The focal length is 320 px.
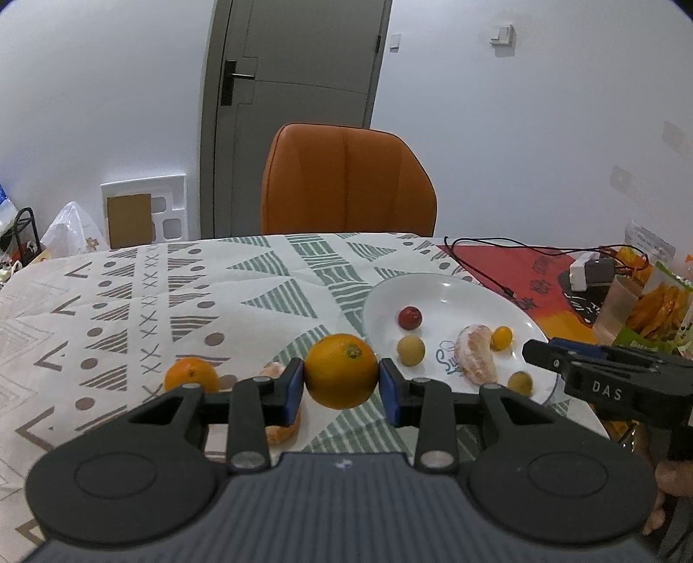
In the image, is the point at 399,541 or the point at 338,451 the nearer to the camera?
the point at 399,541

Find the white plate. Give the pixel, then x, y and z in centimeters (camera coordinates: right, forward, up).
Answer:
[433, 290], at (10.4, 36.1, -0.2)

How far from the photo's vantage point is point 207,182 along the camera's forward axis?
1432 millimetres

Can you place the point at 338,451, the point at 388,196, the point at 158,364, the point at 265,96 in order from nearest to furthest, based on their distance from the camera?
the point at 338,451 → the point at 158,364 → the point at 388,196 → the point at 265,96

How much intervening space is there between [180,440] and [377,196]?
2.600ft

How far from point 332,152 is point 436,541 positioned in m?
0.768

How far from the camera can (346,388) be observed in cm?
13.6

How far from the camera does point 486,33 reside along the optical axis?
781mm

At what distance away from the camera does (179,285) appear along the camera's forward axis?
33.6cm

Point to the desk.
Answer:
(130, 303)

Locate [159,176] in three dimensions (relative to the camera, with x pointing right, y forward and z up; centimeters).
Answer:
(-89.0, 131.0, 54.9)

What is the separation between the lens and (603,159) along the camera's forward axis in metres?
0.566

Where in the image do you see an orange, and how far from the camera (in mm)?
(341,370), 136 mm

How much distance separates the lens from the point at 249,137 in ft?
4.577

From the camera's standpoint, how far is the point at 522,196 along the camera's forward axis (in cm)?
84.7

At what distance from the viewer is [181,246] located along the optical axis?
0.411 metres

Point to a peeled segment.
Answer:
[284, 432]

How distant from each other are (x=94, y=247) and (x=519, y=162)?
172.0 centimetres

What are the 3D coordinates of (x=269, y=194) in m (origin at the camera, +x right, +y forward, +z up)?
(-0.145, 0.604, 0.187)

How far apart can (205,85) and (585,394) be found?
1.627m
